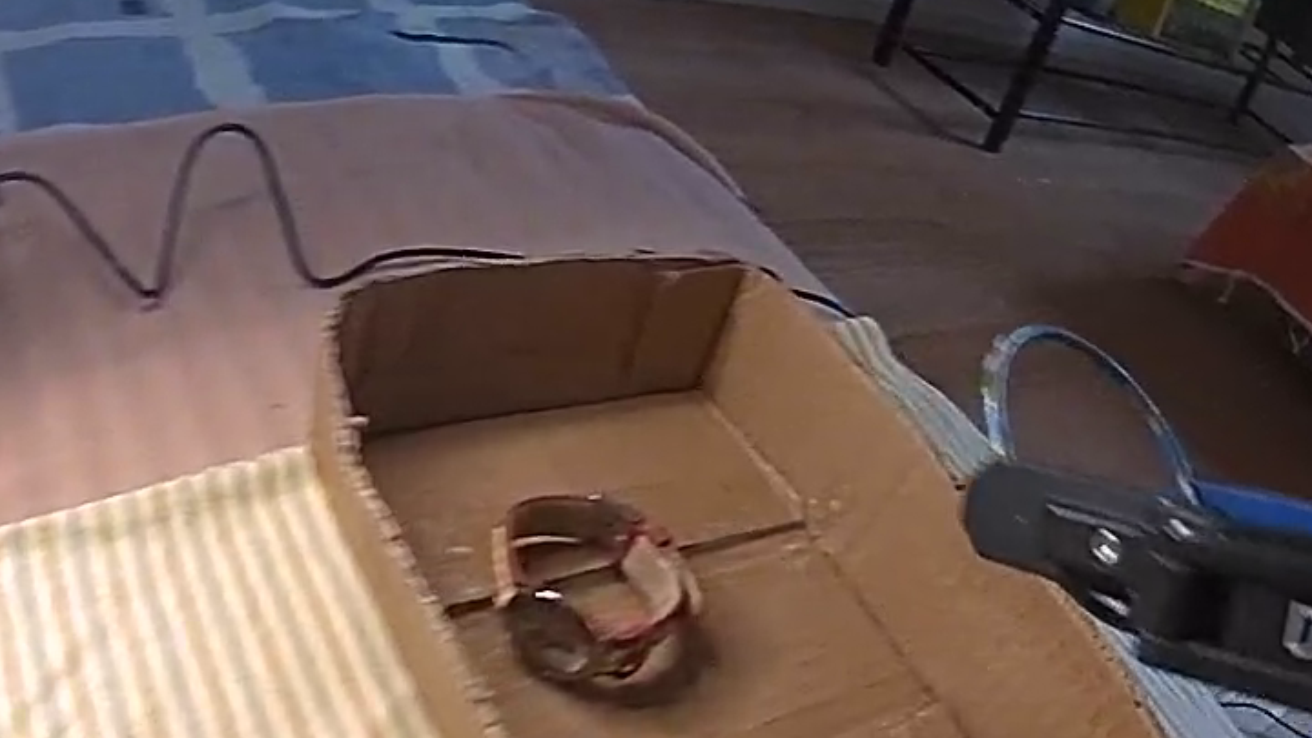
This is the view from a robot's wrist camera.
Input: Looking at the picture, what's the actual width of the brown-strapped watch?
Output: 6.0 cm
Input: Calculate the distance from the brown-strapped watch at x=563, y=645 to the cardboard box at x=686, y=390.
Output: Roughly 15.3 cm.
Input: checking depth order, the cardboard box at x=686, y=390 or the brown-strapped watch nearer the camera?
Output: The brown-strapped watch is nearer.
